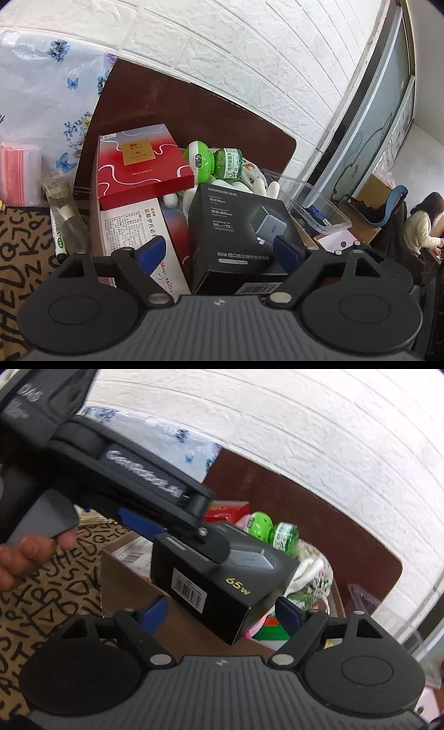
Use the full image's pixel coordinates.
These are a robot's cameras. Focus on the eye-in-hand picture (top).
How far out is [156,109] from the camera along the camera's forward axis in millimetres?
307

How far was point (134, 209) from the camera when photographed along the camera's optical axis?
19.3 cm

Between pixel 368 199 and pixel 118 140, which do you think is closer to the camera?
pixel 118 140

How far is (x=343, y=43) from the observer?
0.455m

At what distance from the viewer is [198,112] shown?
0.347 meters

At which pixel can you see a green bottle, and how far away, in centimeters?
(226,167), 27.5 centimeters

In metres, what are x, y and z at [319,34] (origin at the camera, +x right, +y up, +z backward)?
(0.275, 0.421, -0.397)

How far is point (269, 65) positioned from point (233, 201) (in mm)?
365

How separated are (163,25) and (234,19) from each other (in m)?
0.139

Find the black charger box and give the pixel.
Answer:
(238, 236)

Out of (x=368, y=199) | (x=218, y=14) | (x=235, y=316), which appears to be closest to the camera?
(x=235, y=316)

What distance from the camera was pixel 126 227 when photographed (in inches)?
7.02

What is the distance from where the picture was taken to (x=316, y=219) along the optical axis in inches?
21.61

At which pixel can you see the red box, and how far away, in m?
[142, 164], 0.219 m

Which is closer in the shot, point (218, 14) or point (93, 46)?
point (93, 46)

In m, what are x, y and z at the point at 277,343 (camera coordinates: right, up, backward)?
(0.015, -0.040, -0.040)

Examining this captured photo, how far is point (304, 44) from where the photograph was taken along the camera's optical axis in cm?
39.8

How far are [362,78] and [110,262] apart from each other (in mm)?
970

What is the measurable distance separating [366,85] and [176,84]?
841 mm

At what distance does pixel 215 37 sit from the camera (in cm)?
30.4
